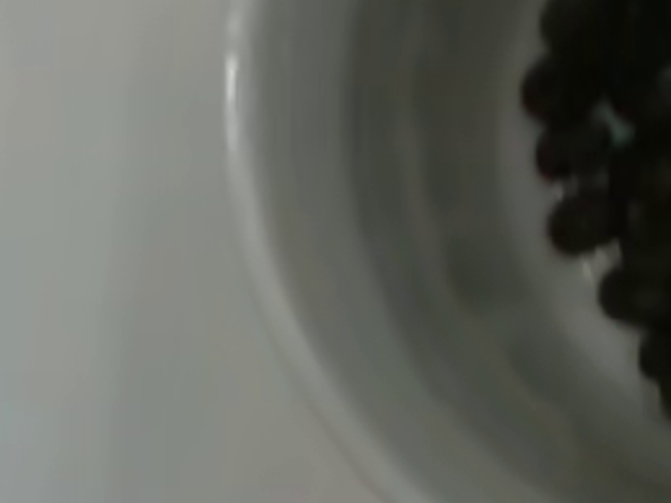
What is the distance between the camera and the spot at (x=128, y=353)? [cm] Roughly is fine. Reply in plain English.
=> The camera sees the spot at (x=128, y=353) at a depth of 24 centimeters.
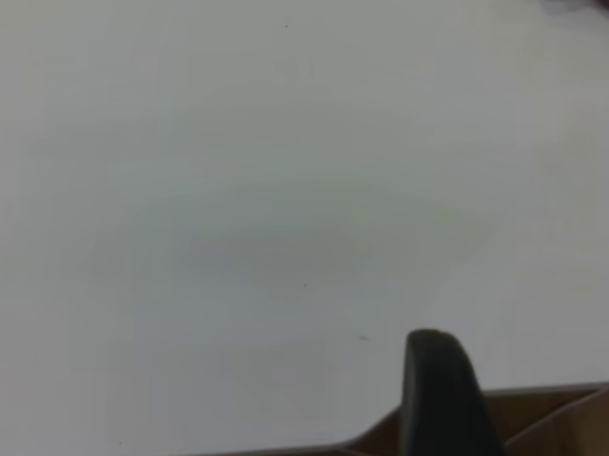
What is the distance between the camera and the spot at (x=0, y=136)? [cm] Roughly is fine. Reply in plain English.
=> The camera sees the spot at (x=0, y=136) at a depth of 53 centimeters.
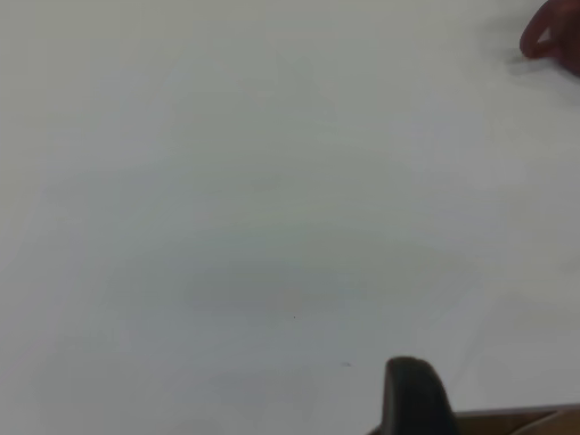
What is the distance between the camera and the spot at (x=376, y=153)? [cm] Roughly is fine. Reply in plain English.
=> The camera sees the spot at (x=376, y=153) at a depth of 55 centimeters.
